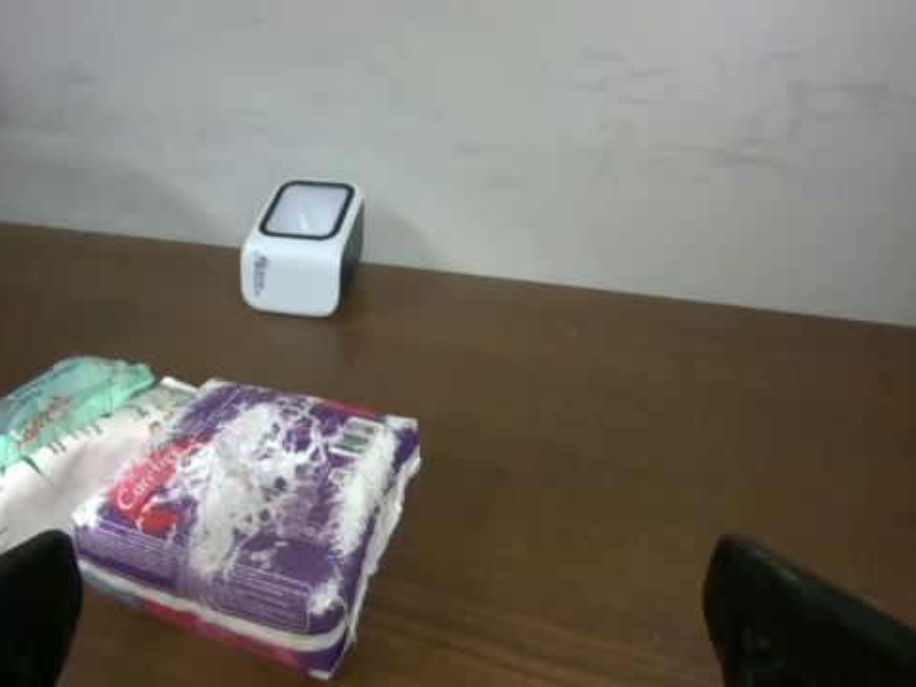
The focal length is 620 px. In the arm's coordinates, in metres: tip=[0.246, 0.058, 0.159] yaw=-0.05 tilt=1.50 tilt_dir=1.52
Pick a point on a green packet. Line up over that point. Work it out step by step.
Green packet: at (86, 384)
Spot straight below the gripper: below the image
Error right in the image: about -0.178 m
Error up in the image: about 0.245 m
Image right, in the arm's axes = (cos(yaw), sin(yaw)) = (cos(-0.05), sin(-0.05)) = (0.999, -0.050)
Image up, in the arm's axes = (-sin(yaw), cos(yaw)) = (0.050, 0.999)
Move = error right * image right + error up * image up = -0.178 * (0.999, -0.050) + 0.245 * (0.050, 0.999) = (-0.166, 0.254) m
Goal = tip + move = (0.246, 0.058) + (-0.166, 0.254) = (0.080, 0.312) m
Length of the move = sqrt((-0.166)^2 + 0.254^2) = 0.303 m
Lined up before moving (within 0.02 m)? 0.303 >= 0.02, so no
